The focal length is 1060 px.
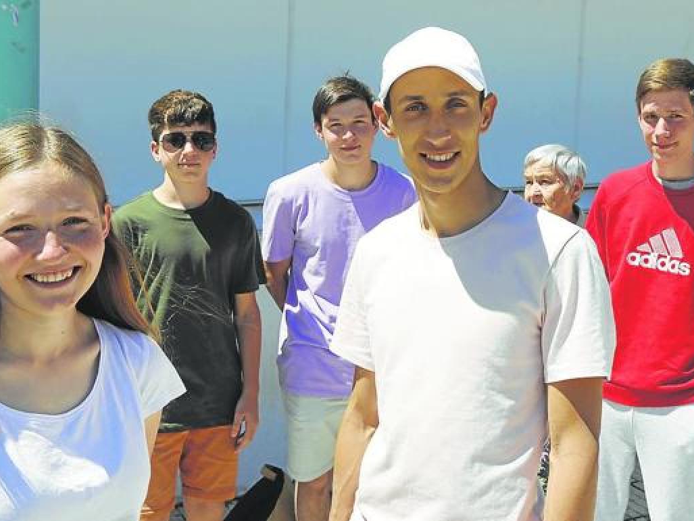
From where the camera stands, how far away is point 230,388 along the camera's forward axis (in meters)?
3.67

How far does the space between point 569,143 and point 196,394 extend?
11.1 ft

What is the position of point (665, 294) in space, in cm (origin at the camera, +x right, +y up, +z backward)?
(105, -11, -351)

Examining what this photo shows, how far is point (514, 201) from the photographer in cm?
207

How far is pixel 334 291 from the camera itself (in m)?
3.84

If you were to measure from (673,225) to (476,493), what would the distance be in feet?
5.95

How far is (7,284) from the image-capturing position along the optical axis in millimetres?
1858

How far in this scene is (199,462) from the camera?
3677mm

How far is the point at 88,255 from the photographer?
191cm

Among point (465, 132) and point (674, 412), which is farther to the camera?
point (674, 412)

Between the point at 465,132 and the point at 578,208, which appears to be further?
the point at 578,208

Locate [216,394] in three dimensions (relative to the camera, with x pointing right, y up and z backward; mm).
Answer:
(-447, -458, -3631)

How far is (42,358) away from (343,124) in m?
2.15

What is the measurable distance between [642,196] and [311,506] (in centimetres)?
166

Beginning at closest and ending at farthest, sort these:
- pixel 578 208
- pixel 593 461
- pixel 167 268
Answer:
pixel 593 461
pixel 167 268
pixel 578 208

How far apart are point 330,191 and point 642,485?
2.49 m

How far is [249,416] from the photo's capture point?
12.1ft

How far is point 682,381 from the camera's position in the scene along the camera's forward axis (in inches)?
137

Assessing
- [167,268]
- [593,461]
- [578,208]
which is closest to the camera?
[593,461]

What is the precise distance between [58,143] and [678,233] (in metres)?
2.22

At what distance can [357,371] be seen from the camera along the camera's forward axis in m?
2.35

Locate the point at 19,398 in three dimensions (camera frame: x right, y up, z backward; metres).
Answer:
(-0.58, -0.24, -1.88)

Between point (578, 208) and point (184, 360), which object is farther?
point (578, 208)
